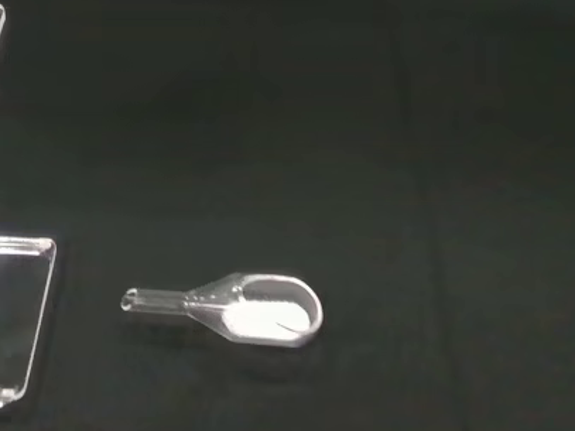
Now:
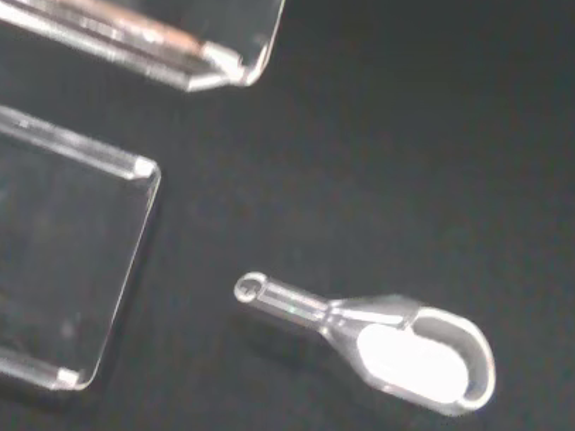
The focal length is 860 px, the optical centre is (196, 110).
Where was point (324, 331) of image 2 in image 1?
[189, 313]
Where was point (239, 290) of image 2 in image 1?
[123, 303]
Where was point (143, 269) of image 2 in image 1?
[54, 310]
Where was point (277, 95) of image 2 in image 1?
[138, 165]
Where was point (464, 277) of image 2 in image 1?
[298, 251]
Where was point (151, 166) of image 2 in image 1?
[49, 241]
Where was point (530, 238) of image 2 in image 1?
[348, 209]
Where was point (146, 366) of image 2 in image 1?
[65, 373]
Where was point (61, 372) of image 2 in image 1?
[3, 392]
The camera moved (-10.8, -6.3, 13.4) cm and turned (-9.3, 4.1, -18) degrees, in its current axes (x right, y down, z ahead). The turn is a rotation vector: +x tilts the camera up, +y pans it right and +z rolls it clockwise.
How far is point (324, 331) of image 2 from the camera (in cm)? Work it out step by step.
In image 1: (189, 313)
Lens distortion: small
Corrected for the turn = (189, 313) rotated by (9.3, -4.1, 18) degrees = (89, 151)
Shift in x = 89 - 324 = -235 px
Pixels from centre = 89 - 196 = -107 px
Depth = (focal length * move right - pixels from centre * move ahead) / shift = (860 * (-10.8) - (-107) * 13.4) / (-235) = (-9288 - (-1433.8)) / (-235) = -7854.2 / (-235) = 33.4 cm
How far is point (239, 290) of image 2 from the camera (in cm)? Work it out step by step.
In image 1: (123, 303)
Lens distortion: small
Corrected for the turn = (123, 303) rotated by (9.3, -4.1, 18) degrees = (29, 123)
Shift in x = 29 - 239 = -210 px
Pixels from centre = 29 - 196 = -167 px
Depth = (focal length * move right - pixels from centre * move ahead) / shift = (860 * (-10.8) - (-167) * 13.4) / (-210) = (-9288 - (-2237.8)) / (-210) = -7050.2 / (-210) = 33.6 cm
